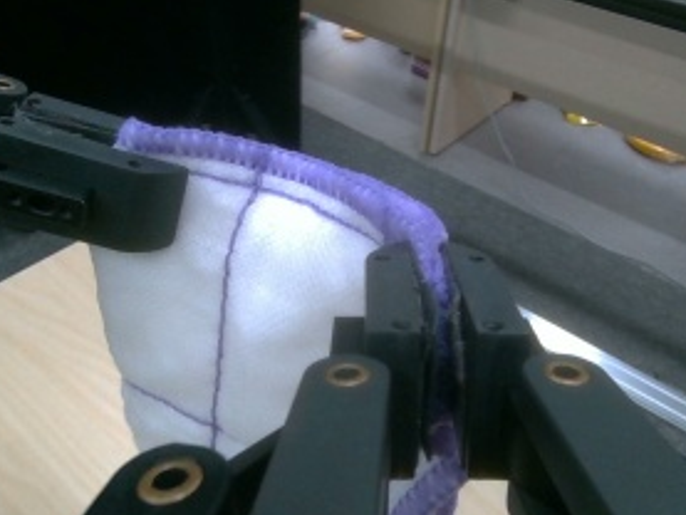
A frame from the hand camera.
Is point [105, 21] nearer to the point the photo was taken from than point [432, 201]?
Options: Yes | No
Yes
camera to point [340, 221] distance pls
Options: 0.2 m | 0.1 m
0.1 m
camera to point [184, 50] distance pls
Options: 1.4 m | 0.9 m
1.4 m
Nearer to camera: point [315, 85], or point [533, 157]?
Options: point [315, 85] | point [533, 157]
point [533, 157]
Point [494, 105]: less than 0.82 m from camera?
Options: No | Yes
No
